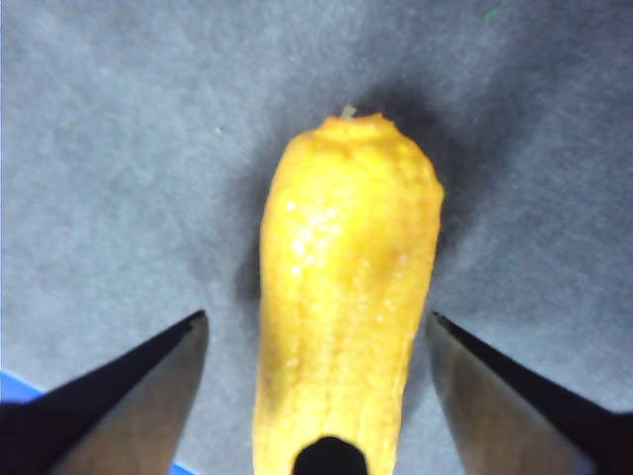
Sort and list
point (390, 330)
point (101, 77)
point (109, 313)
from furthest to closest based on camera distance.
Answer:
1. point (109, 313)
2. point (101, 77)
3. point (390, 330)

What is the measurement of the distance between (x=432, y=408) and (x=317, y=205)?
0.09 m

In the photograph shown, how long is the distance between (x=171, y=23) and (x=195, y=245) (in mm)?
64

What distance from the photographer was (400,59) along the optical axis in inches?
4.81

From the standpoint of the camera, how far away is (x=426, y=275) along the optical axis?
0.11 m

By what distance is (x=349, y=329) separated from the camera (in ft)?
0.34

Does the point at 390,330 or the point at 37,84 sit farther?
the point at 37,84

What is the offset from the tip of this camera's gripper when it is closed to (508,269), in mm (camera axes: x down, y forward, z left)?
(-16, 3, -56)

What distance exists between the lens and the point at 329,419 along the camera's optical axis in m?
0.11

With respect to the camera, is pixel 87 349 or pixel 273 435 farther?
pixel 87 349

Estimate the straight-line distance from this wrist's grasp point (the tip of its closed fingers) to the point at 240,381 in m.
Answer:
0.04

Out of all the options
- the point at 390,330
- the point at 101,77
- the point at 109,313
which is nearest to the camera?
the point at 390,330

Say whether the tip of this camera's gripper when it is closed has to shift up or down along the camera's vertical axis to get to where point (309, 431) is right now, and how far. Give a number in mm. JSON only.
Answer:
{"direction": "down", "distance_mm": 24}

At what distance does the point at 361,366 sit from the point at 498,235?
0.06 m

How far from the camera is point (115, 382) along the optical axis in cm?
8.7

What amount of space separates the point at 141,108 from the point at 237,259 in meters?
0.05

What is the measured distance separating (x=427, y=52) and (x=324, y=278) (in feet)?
0.23

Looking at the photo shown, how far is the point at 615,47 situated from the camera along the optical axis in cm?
11.7

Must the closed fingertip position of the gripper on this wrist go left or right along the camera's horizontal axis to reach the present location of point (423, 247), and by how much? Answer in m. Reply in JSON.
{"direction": "right", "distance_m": 0.023}

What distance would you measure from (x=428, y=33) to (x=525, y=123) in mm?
36

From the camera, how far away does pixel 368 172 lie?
3.74 inches

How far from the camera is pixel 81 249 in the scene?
0.474ft

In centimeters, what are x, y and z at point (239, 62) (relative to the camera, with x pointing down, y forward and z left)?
(-4.8, 12.5, 2.4)

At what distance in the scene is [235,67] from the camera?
0.13 metres

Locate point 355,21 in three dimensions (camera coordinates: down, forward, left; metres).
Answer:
(-0.058, 0.120, -0.008)

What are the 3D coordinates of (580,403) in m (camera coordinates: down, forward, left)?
(0.032, 0.085, -0.048)

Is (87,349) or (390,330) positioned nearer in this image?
(390,330)
